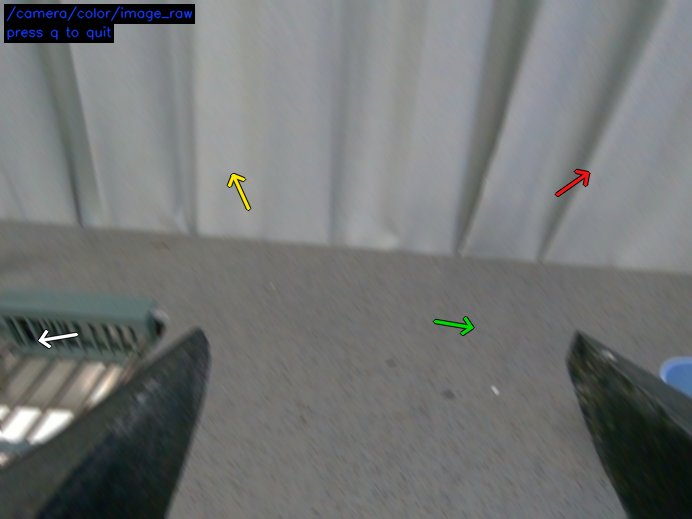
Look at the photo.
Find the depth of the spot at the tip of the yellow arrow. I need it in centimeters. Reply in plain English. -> From the lens, the spot at the tip of the yellow arrow is about 61.9 centimeters away.
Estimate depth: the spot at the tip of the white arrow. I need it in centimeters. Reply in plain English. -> Along the camera's viewing axis, the spot at the tip of the white arrow is 50.8 centimeters out.
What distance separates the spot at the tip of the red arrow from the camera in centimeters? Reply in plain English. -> In this image, the depth of the spot at the tip of the red arrow is roughly 56.7 centimeters.
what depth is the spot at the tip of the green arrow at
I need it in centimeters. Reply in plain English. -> The z-distance from the camera to the spot at the tip of the green arrow is 52.4 centimeters.
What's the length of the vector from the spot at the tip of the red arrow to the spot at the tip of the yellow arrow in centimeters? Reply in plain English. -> The real-world distance between the spot at the tip of the red arrow and the spot at the tip of the yellow arrow is approximately 48.5 centimeters.
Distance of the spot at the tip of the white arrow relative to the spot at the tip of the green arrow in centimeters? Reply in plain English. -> Between the spot at the tip of the green arrow and the spot at the tip of the white arrow, the distance is 51.7 centimeters.
